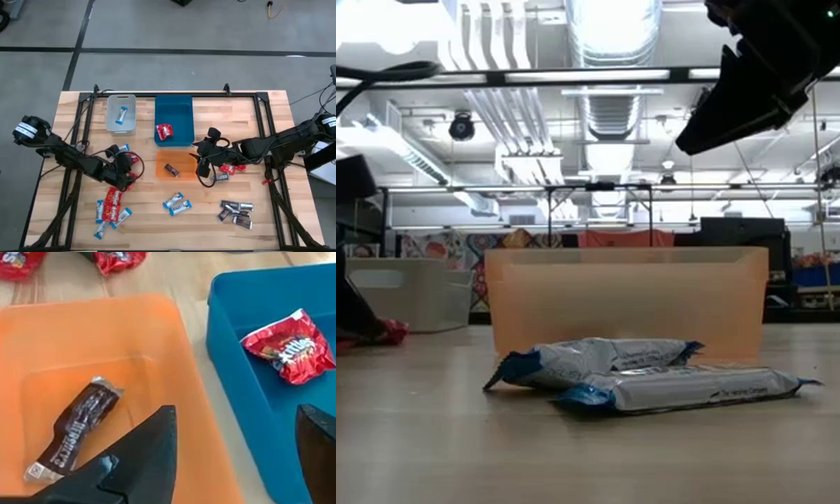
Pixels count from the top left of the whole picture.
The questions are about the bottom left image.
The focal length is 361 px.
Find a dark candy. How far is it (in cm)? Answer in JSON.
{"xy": [76, 431], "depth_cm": 23.8}
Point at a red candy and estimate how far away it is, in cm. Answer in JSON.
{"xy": [290, 348], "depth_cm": 32.0}
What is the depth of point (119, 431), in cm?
26.7
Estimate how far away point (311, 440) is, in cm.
9.5
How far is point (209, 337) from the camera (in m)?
0.307
